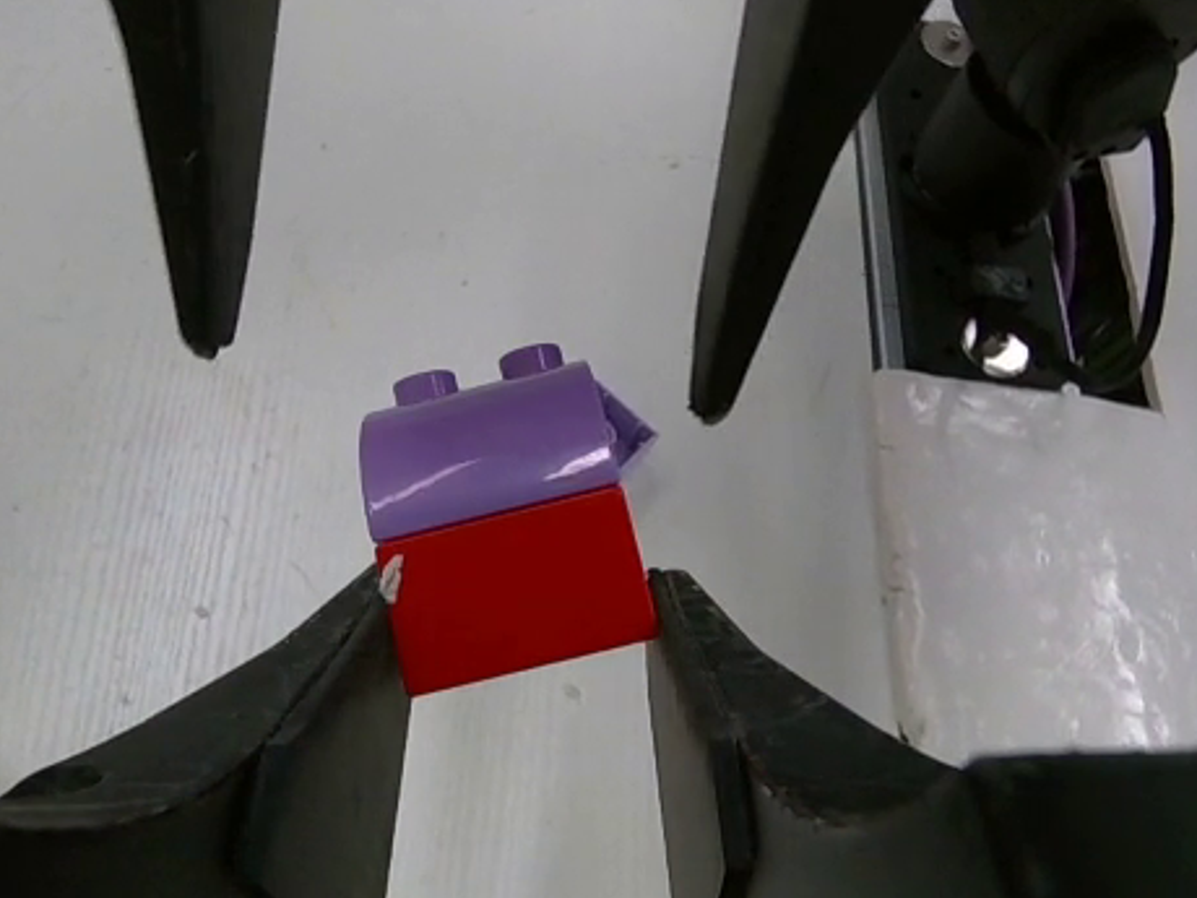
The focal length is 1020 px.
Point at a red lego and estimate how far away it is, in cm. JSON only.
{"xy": [526, 586], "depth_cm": 12.5}
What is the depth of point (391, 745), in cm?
12.8
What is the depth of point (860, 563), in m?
0.378
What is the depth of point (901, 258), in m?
0.433
